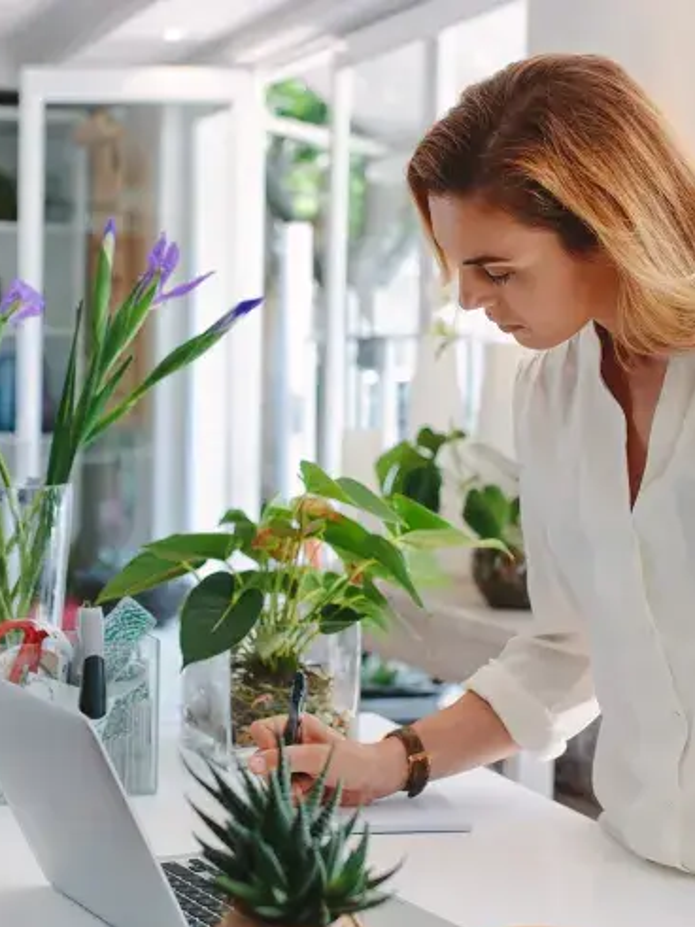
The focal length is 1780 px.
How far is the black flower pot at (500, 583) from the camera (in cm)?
388.3
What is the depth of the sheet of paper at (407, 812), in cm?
174.0
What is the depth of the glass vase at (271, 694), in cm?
185.4
